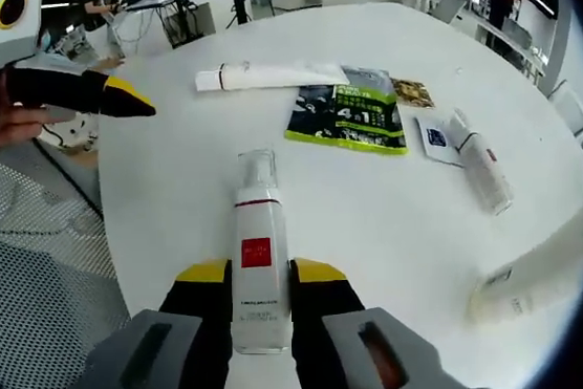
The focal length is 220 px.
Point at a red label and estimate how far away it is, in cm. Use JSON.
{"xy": [257, 252], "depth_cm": 10.5}
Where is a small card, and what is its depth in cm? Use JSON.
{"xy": [438, 137], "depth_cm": 18.2}
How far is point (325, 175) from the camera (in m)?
0.178
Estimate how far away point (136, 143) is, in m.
0.236
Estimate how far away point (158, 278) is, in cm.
13.8
